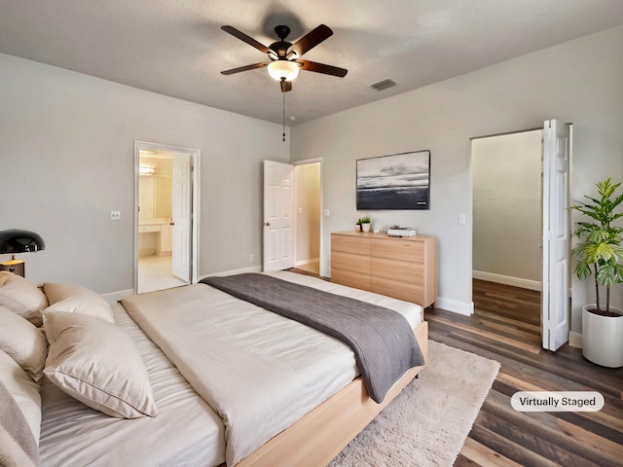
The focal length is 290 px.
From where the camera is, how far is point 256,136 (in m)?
5.18

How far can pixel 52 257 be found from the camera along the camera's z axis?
3361 mm

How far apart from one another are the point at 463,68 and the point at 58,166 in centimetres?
478

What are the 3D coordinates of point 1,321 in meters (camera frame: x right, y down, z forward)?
(-1.21, 0.34, 1.12)

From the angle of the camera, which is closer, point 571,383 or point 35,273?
point 571,383

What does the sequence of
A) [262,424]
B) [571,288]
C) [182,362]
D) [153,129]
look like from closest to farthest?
[262,424]
[182,362]
[571,288]
[153,129]

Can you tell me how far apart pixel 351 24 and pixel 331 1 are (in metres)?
0.34

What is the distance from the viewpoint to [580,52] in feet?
8.67

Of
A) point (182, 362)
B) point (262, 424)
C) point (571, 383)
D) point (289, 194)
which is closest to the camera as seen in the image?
point (262, 424)

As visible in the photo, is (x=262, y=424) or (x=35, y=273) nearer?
(x=262, y=424)

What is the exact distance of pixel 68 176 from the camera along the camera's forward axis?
11.3ft

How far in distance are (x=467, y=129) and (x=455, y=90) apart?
0.51m

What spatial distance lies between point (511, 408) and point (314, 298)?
1439mm

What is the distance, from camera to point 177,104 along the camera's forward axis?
423 cm

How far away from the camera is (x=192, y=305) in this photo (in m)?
2.06

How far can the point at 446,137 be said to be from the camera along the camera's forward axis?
358cm

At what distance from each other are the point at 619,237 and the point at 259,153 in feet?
15.6

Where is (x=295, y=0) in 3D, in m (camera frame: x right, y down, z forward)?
(-0.12, -1.78, 2.20)

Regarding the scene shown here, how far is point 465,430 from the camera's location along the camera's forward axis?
1.65 m

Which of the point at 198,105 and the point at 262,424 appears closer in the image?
the point at 262,424

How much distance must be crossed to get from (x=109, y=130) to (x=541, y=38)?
483cm

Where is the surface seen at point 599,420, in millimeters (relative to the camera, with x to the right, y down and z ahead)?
(1738, 1132, 1744)

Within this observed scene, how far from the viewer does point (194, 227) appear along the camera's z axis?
4488 mm
